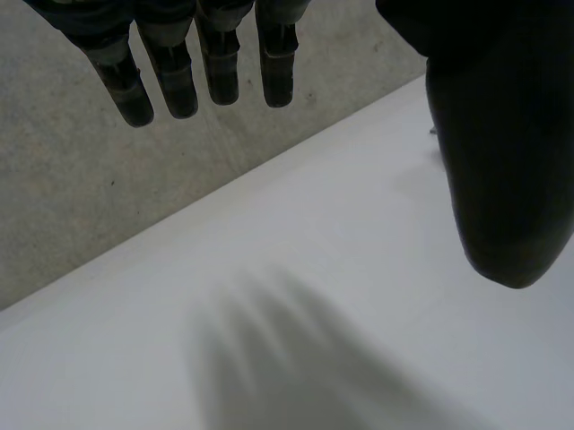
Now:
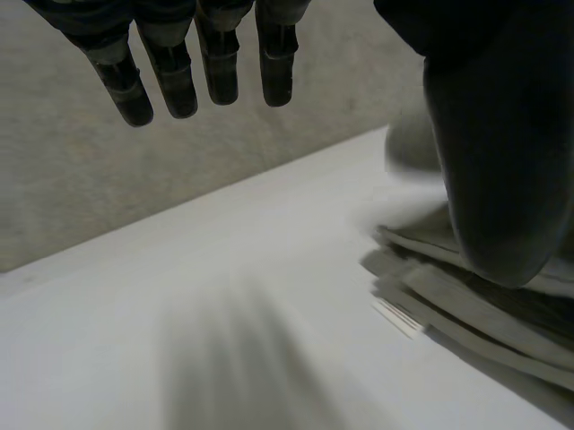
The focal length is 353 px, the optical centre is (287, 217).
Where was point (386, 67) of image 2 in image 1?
[341, 56]
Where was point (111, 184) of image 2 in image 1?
[77, 214]
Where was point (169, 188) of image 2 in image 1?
[139, 210]
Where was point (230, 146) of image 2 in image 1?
[195, 158]
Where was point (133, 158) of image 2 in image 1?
[96, 184]
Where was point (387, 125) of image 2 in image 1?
[353, 114]
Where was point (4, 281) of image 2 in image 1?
out of view
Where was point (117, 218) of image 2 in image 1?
[89, 249]
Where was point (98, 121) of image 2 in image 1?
[52, 152]
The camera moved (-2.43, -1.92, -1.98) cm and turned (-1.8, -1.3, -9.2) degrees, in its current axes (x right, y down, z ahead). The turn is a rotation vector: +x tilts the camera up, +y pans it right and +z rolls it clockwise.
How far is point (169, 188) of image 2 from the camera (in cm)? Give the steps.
In image 1: (139, 210)
Lens distortion: small
Without the rotation = (139, 210) rotated by (1.8, 1.3, 9.2) degrees = (152, 176)
Shift in x = 152 - 169 = -17 px
Pixels from centre = 152 - 287 = -135 px
Depth = (focal length * move right - pixels from centre * move ahead) / shift = (353 * (-2.43) - (-135) * (-1.98)) / (-17) = (-857.79 - 267.3) / (-17) = -1125.09 / (-17) = 66.2 cm
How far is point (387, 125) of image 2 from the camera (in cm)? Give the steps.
In image 1: (353, 114)
Lens distortion: small
Without the rotation = (353, 114) rotated by (1.8, 1.3, 9.2) degrees = (379, 114)
Shift in y = 114 - 125 = -11 px
Pixels from centre = 114 - 217 = -103 px
Depth = (focal length * move down - pixels from centre * move ahead) / shift = (353 * (-1.92) - (-103) * (-1.98)) / (-11) = (-677.76 - 203.94) / (-11) = -881.7 / (-11) = 80.2 cm
